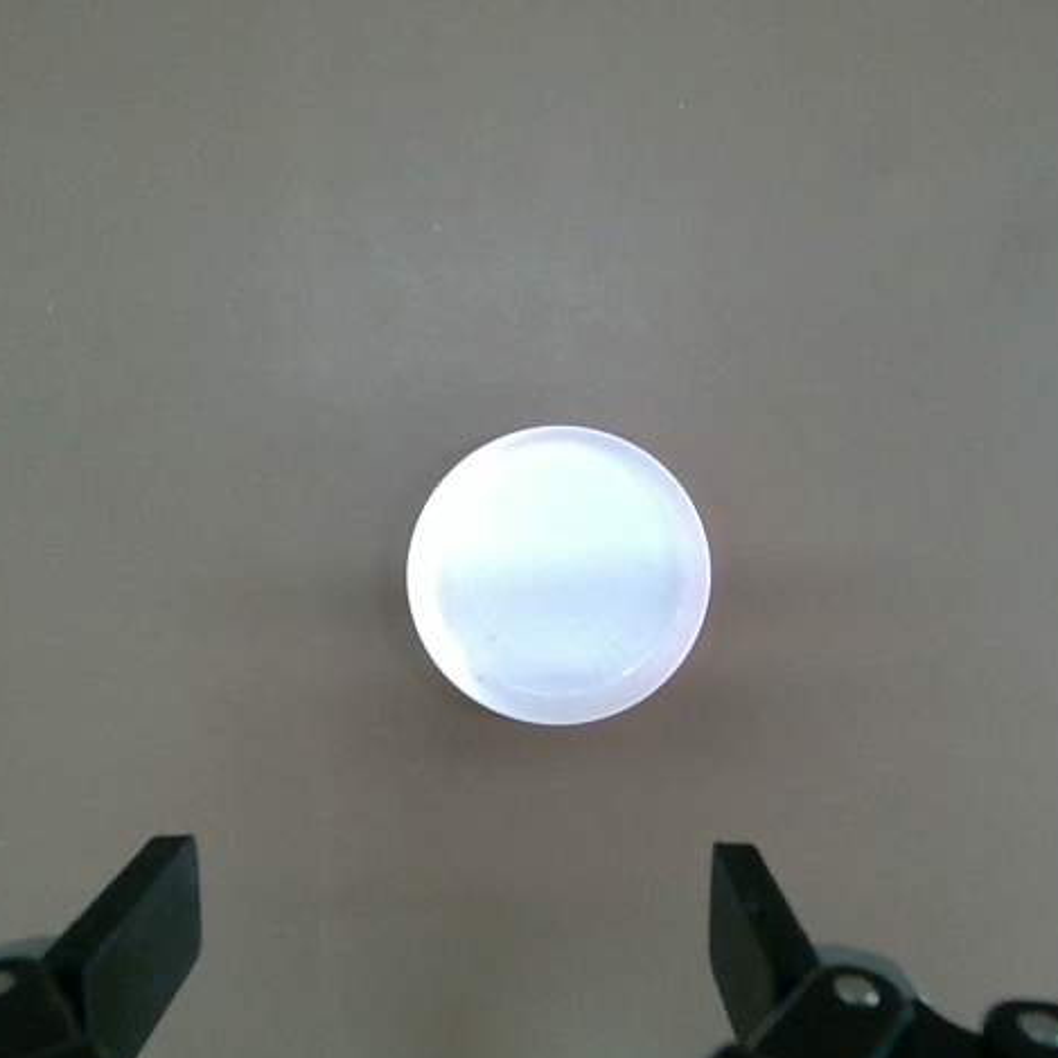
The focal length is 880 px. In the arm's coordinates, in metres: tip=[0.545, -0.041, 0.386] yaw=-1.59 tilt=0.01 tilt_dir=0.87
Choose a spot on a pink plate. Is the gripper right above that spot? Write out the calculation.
Pink plate: at (560, 578)
Where the gripper would land: (501, 574)
Gap right in the image ≈ 0.036 m
Gap up in the image ≈ -0.003 m
Image right, in the arm's axes = (cos(yaw), sin(yaw)) = (cos(-1.59), sin(-1.59)) = (-0.019, -1.000)
Image up, in the arm's axes = (-sin(yaw), cos(yaw)) = (1.000, -0.019)
Move = gap right * image right + gap up * image up = 0.036 * (-0.019, -1.000) + (-0.003) * (1.000, -0.019) = (-0.004, -0.036) m
Goal = tip + move = (0.545, -0.041) + (-0.004, -0.036) = (0.541, -0.077) m
Distance to move = sqrt((-0.004)^2 + (-0.036)^2) = 0.036 m
Lined up (within 0.02 m)? 0.036 >= 0.02, so no
